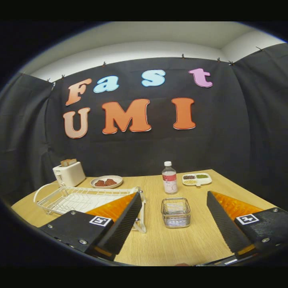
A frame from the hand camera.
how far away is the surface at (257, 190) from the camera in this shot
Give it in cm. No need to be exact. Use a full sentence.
The distance from the camera to the surface at (257, 190) is 65 cm.
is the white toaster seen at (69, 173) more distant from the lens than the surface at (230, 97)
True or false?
False.
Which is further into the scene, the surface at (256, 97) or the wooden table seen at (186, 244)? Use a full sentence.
For the surface at (256, 97) versus the wooden table seen at (186, 244), the deeper object is the surface at (256, 97).
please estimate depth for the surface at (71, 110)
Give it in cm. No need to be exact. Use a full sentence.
The surface at (71, 110) has a depth from the camera of 85 cm.
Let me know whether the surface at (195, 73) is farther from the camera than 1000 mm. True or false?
False.
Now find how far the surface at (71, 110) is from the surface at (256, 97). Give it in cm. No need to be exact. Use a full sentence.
distance from the surface at (256, 97) to the surface at (71, 110) is roughly 117 cm
